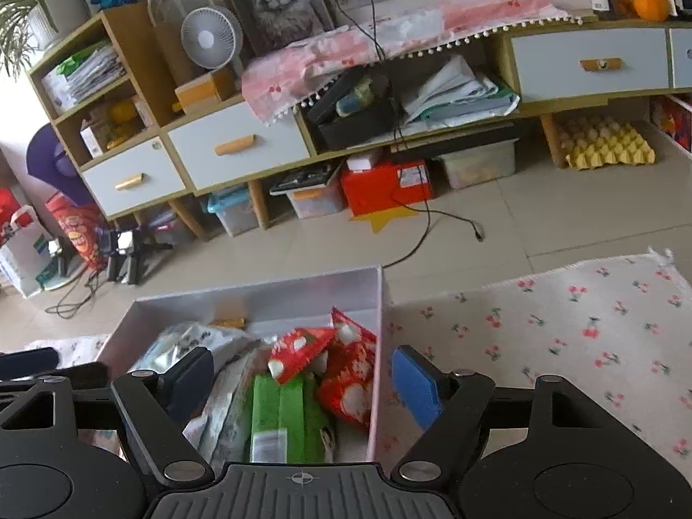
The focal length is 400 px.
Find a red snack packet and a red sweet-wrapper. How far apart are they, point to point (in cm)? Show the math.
Red snack packet: pixel (297, 346), depth ≈ 25.6 cm
Red sweet-wrapper: pixel (345, 387), depth ≈ 23.6 cm
Gap across the image ≈ 3.7 cm
Depth gap = 25.6 − 23.6 = 2.0 cm
Total distance = √(gap across the image² + depth gap²) = √(3.7² + 2.0²) = 4.2 cm
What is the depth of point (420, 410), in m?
0.10
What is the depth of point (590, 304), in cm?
24.2
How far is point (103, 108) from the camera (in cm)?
116.7
